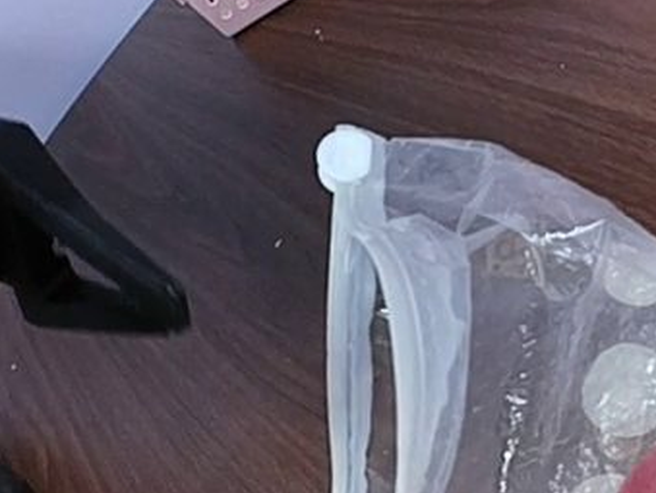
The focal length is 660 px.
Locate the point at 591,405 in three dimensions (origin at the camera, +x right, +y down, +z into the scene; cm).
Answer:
(8.0, 5.0, 18.6)

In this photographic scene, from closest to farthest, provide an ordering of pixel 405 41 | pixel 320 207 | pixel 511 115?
pixel 511 115
pixel 320 207
pixel 405 41

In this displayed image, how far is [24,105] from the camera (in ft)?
2.006

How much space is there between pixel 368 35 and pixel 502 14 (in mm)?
85

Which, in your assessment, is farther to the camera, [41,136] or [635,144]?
[41,136]

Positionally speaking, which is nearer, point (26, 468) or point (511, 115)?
point (511, 115)

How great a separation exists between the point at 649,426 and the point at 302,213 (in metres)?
0.201

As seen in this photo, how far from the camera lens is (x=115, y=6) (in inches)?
24.66

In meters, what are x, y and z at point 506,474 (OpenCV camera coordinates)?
(0.056, 0.074, 0.197)

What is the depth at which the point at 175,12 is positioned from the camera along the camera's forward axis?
1.794 ft

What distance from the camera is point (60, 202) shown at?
0.165 m

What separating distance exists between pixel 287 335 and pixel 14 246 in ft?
0.476

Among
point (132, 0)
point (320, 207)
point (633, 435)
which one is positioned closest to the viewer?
point (633, 435)

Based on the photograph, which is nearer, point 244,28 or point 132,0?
point 244,28

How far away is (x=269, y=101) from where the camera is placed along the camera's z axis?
0.393 metres

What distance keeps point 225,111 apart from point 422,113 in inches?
6.12

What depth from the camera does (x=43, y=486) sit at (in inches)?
14.10

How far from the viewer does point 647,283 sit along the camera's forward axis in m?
0.188

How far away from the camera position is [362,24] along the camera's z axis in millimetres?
377

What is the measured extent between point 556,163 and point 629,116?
3.7 cm

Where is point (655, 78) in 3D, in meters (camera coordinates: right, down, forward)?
(0.137, -0.070, 0.245)

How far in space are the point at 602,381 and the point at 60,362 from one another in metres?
0.339

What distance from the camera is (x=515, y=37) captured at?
30.1 centimetres
